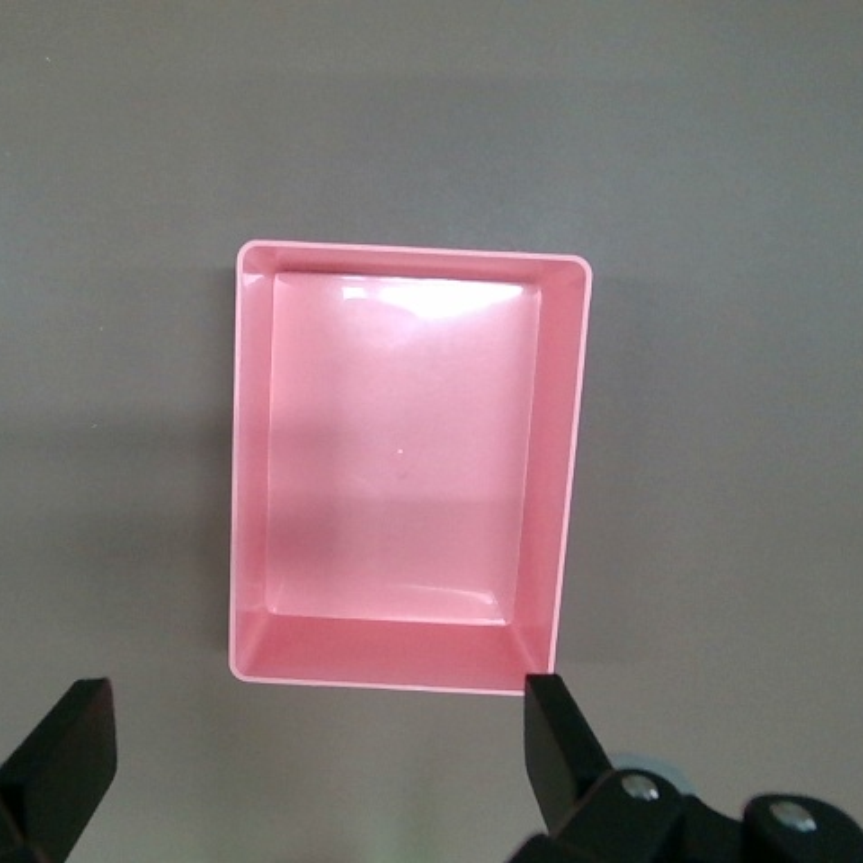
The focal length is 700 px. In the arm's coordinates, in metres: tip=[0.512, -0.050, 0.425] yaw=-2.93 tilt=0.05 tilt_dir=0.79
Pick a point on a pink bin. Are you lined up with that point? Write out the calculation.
Pink bin: at (407, 378)
Going straight down, the gripper lands at: (368, 432)
Error right in the picture ≈ 0.033 m
Error up in the picture ≈ 0.046 m
Picture right, in the arm's axes = (cos(yaw), sin(yaw)) = (cos(-2.93), sin(-2.93)) = (-0.978, -0.210)
Picture up, in the arm's axes = (-sin(yaw), cos(yaw)) = (0.210, -0.978)
Move = error right × picture right + error up × picture up = 0.033 × (-0.978, -0.210) + 0.046 × (0.210, -0.978) = (-0.023, -0.052) m
New position = tip + move = (0.512, -0.050) + (-0.023, -0.052) = (0.489, -0.102) m
Length of the move = √((-0.023)² + (-0.052)²) = 0.057 m
Lined up (within 0.02 m)? 0.057 ≥ 0.02, so no
